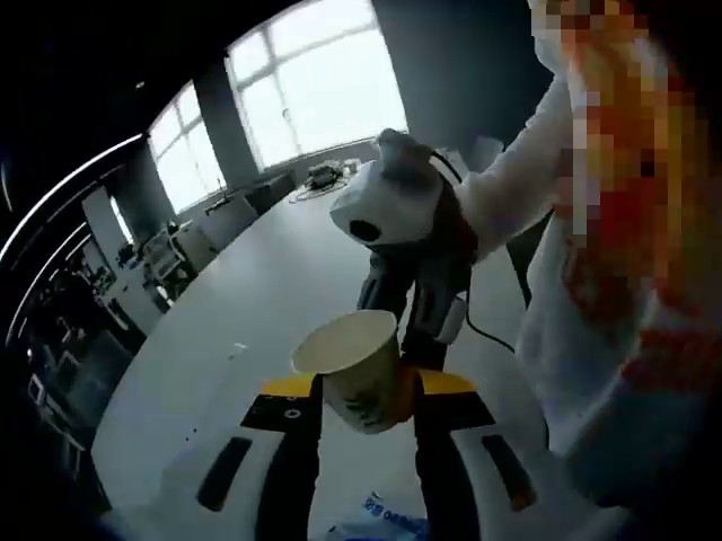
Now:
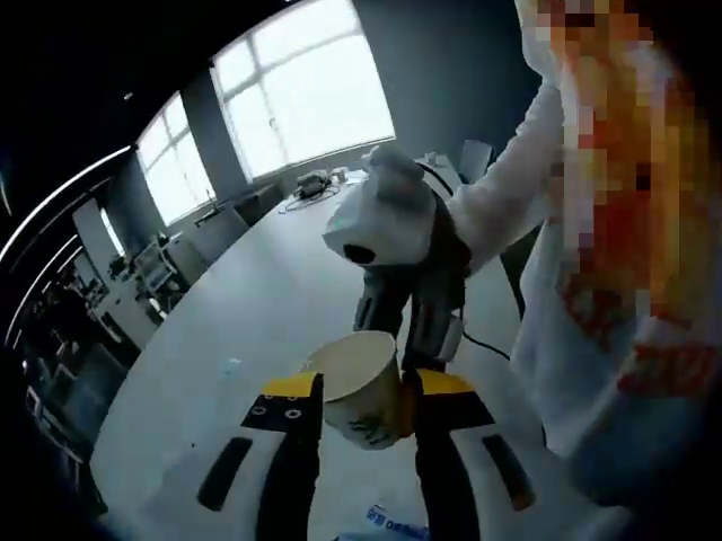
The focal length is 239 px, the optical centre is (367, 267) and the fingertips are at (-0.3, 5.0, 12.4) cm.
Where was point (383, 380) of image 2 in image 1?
[381, 358]
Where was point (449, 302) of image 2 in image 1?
[450, 290]
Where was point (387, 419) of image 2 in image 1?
[384, 402]
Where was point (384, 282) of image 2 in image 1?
[387, 264]
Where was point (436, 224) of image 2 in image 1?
[440, 203]
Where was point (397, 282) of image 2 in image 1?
[399, 265]
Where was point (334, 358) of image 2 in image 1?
[334, 335]
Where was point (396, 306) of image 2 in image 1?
[399, 291]
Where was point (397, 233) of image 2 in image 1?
[402, 210]
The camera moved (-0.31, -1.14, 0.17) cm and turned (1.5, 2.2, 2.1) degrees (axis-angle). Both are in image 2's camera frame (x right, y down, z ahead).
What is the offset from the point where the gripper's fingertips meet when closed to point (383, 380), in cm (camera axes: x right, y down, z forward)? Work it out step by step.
In image 1: (381, 358)
Lens distortion: too large to triangulate
Depth by eye ~ 13.1 cm
Right of the camera ~ 0.9 cm
Down from the camera ~ 6.7 cm
From the fingertips = (right, down, depth) - fingertips = (0.9, 6.7, 13.1) - (-0.3, 5.0, 12.4) = (1.2, 1.7, 0.7) cm
If I closed now, would that point be between the fingertips? maybe
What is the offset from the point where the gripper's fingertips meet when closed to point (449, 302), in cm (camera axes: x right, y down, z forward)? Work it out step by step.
In image 1: (450, 290)
Lens distortion: too large to triangulate
Depth by eye ~ 15.0 cm
Right of the camera ~ 5.4 cm
Down from the camera ~ 2.3 cm
From the fingertips = (right, down, depth) - fingertips = (5.4, 2.3, 15.0) - (-0.3, 5.0, 12.4) = (5.7, -2.7, 2.6) cm
If I closed now, would that point be between the fingertips? no
